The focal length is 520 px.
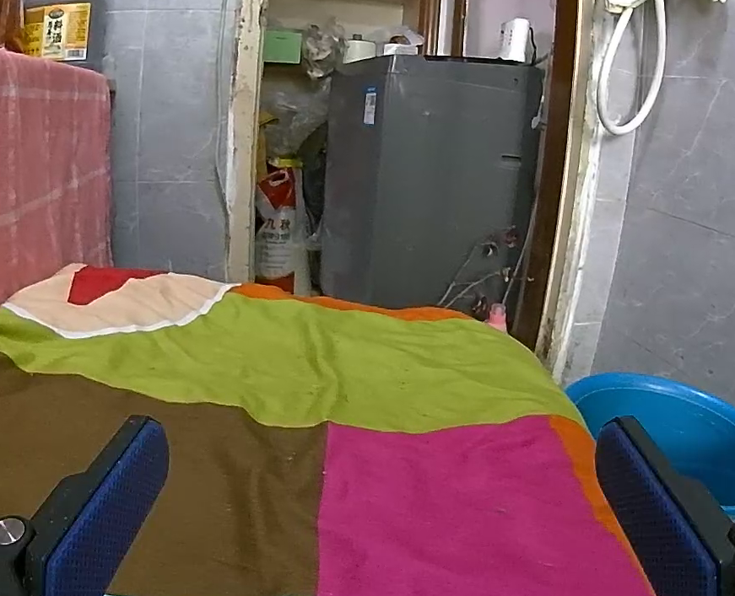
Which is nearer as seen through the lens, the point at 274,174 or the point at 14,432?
the point at 14,432

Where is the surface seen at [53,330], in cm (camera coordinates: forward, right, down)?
(33.7, -23.5, 2.6)

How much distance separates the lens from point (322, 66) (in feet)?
6.142

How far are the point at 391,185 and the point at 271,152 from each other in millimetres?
733

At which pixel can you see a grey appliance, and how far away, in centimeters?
[434, 178], 134.4 centimeters

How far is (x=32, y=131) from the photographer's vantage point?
398mm

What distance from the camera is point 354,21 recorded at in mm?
2023

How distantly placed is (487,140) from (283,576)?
132.5 centimetres

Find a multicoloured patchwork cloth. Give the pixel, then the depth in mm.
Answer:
[290, 464], 290 mm

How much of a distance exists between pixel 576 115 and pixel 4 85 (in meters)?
1.055

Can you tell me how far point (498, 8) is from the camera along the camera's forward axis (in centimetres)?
160.0

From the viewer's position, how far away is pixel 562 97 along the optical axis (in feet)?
3.451

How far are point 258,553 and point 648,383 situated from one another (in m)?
0.530

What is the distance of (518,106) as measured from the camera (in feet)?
4.412

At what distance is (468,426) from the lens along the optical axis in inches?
14.12

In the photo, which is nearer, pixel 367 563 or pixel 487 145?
pixel 367 563

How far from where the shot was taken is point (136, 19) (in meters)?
0.709

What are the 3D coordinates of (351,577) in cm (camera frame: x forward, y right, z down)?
(21.3, -0.8, 12.8)

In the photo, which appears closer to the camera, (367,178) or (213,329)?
(213,329)
